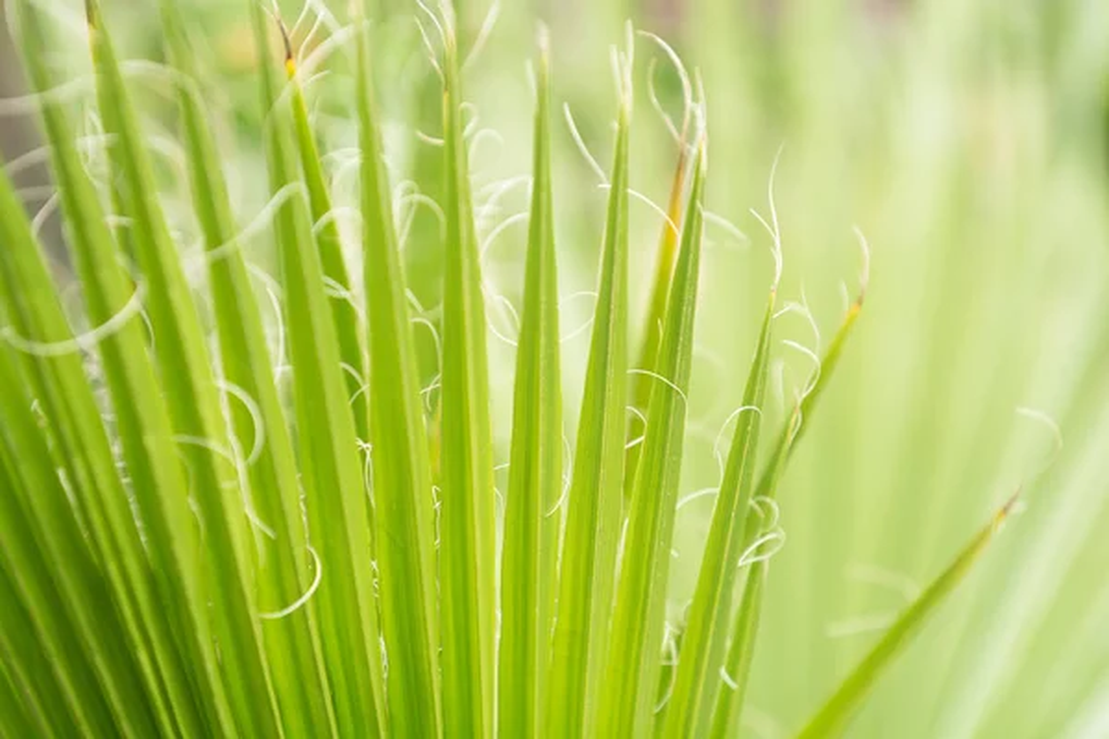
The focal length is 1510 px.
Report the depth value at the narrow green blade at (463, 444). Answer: 0.555 meters
